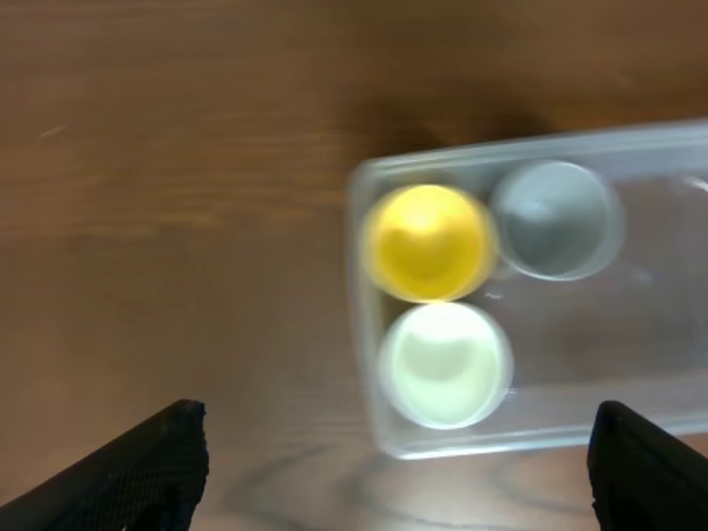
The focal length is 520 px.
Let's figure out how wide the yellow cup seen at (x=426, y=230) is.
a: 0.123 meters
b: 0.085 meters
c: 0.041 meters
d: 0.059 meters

b

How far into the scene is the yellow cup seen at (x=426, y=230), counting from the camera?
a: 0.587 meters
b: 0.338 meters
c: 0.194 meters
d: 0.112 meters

b

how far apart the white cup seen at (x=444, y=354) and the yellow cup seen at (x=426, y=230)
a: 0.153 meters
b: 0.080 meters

b

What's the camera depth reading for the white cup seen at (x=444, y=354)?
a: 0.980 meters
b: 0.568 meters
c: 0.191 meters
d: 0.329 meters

d

